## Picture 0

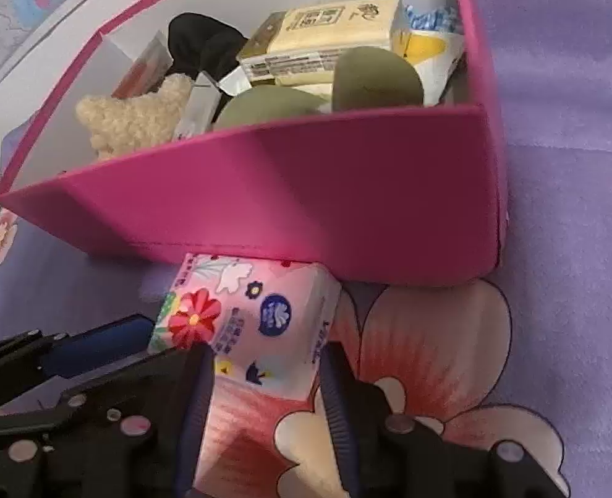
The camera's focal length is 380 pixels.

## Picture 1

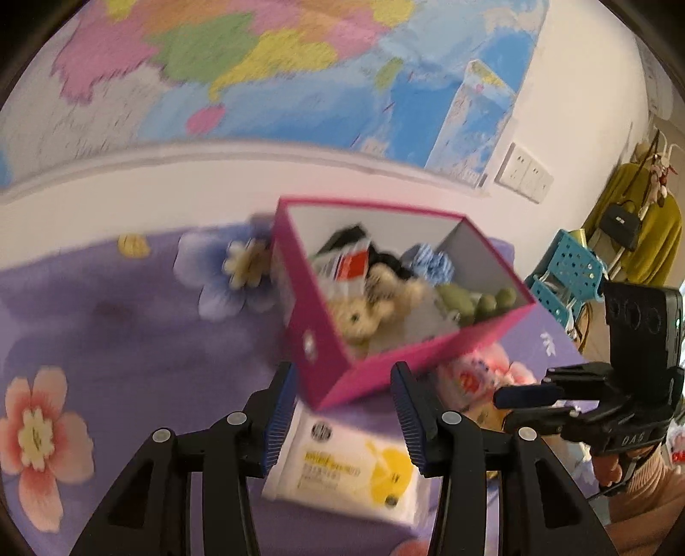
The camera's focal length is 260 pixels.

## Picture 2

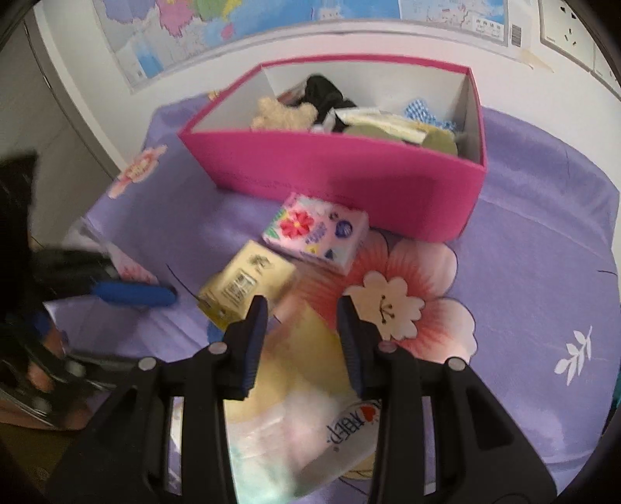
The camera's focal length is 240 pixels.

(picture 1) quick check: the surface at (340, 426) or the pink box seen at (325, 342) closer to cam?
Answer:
The pink box seen at (325, 342).
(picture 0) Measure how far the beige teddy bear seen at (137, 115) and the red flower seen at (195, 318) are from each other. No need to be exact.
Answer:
Approximately 5 inches.
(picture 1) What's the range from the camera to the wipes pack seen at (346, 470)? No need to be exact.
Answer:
Approximately 7 inches.
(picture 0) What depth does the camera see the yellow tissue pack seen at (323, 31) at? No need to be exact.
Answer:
Approximately 6 inches.
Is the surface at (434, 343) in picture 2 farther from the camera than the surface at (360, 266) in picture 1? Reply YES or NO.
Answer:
NO.
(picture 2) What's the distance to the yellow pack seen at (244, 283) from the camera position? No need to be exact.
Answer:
Approximately 7 inches.
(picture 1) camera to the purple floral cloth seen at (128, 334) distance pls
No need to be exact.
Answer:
Approximately 8 inches.
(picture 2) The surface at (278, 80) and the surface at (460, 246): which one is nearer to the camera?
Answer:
The surface at (460, 246).
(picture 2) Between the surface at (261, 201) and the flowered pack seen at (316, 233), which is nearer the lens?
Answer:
The flowered pack seen at (316, 233).
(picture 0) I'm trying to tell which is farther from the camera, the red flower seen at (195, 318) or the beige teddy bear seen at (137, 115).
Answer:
The beige teddy bear.
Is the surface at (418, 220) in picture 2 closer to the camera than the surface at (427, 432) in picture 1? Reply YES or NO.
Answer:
NO.
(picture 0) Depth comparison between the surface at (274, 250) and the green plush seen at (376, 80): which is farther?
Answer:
The surface at (274, 250).
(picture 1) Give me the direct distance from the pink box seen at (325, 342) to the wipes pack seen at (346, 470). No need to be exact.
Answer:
Approximately 4 inches.
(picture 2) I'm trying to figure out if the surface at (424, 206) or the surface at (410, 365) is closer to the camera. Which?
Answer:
The surface at (410, 365).
